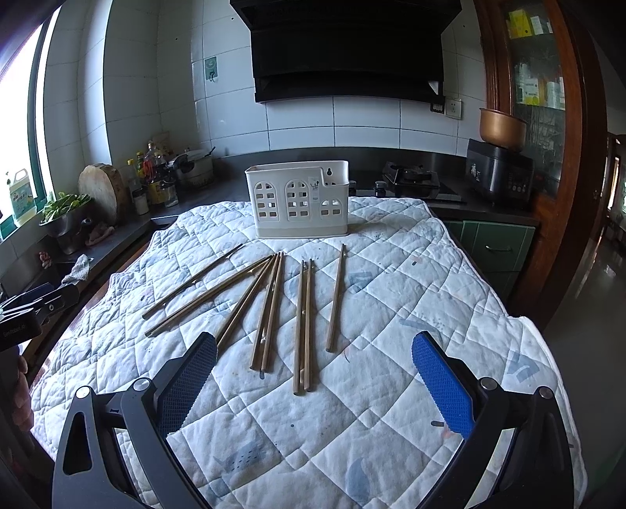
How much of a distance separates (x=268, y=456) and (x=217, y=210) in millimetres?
669

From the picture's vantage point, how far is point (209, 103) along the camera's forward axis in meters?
0.990

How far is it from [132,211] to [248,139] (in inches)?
27.39

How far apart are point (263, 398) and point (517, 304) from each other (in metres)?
1.201

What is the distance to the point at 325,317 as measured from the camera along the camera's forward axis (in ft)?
1.006

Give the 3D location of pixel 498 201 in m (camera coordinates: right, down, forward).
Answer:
(0.735, -0.255, 0.716)

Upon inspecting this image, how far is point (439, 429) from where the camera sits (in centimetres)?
16.4

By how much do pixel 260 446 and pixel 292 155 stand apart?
47.22 inches

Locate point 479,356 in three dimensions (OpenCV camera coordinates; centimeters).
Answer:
(19.6, 10.5, 21.9)

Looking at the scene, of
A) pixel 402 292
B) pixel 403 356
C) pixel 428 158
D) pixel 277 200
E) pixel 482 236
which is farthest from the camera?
pixel 428 158

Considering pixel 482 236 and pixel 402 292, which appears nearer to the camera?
pixel 402 292

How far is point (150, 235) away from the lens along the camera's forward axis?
2.607 ft

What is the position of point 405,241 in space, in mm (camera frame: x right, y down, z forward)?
(186, -50, 456)

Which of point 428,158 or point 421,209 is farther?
point 428,158

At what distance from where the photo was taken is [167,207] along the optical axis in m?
0.876

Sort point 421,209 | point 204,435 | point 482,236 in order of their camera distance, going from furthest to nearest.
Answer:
point 482,236
point 421,209
point 204,435

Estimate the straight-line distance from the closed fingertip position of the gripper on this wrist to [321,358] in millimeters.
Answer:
141

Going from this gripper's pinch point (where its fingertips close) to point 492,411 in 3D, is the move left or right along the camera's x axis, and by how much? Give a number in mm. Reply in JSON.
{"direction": "right", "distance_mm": 54}

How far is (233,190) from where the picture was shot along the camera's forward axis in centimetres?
96.6

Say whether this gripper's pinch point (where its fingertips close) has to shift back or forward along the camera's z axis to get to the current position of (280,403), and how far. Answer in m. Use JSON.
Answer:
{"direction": "forward", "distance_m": 0.077}

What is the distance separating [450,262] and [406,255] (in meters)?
0.084

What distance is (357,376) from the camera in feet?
0.751

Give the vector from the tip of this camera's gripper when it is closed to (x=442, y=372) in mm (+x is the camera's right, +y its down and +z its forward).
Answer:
(49, 4, -53)

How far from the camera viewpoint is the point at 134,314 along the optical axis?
317 millimetres

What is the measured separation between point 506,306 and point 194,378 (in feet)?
4.255

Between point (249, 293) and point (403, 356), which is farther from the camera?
point (249, 293)

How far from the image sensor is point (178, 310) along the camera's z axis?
319 mm
